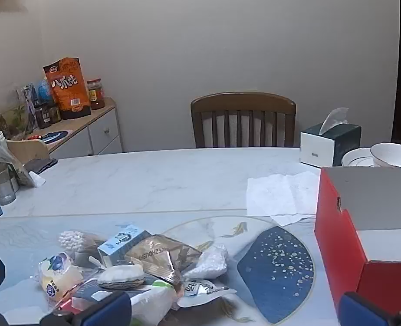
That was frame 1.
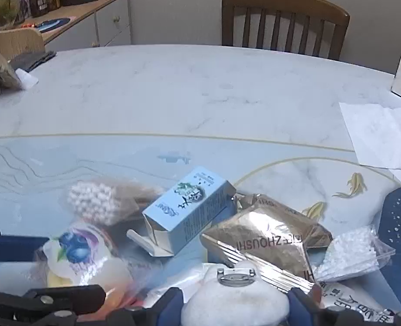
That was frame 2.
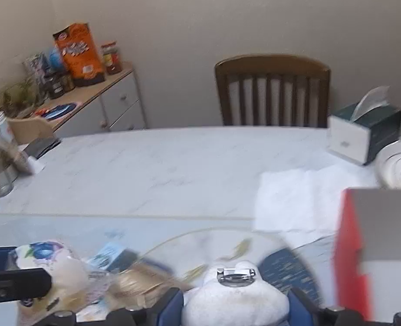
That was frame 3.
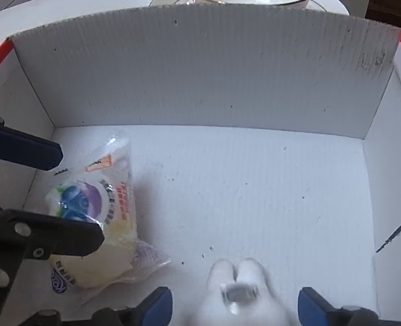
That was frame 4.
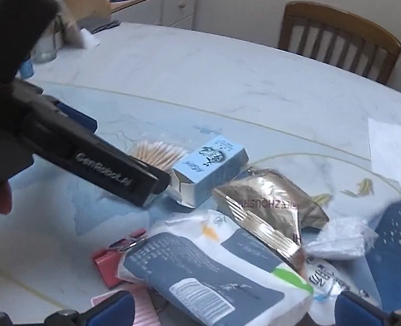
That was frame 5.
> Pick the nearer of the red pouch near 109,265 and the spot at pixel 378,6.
the red pouch near 109,265
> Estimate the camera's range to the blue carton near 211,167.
11.3 in
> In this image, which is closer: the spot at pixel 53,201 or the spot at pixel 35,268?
the spot at pixel 35,268
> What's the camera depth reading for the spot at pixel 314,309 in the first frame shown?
12.7 in
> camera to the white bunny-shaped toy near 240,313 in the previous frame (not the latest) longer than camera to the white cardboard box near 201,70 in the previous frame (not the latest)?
no
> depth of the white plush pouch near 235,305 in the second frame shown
4.9 in
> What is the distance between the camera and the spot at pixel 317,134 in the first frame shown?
25.7 in
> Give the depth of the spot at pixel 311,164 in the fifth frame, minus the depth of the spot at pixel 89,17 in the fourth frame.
6.3 in
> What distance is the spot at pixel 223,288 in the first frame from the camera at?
13.5 in
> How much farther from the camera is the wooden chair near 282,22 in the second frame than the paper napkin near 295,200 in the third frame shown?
25.7 in
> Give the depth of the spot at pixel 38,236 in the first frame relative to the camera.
21.0 in
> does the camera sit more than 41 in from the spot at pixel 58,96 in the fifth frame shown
no
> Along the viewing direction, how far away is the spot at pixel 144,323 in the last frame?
7.9 in
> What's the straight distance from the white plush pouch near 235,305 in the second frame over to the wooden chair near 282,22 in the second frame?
46.8 in
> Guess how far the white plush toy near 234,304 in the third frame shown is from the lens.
4.8 in
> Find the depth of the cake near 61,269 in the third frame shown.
7.7 in
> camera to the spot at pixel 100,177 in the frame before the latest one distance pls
7.3 in
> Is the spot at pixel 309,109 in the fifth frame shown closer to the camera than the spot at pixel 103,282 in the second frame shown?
no
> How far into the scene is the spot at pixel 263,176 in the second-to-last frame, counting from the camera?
9.0 in
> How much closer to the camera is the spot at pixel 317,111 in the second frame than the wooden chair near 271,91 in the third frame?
33.6 in
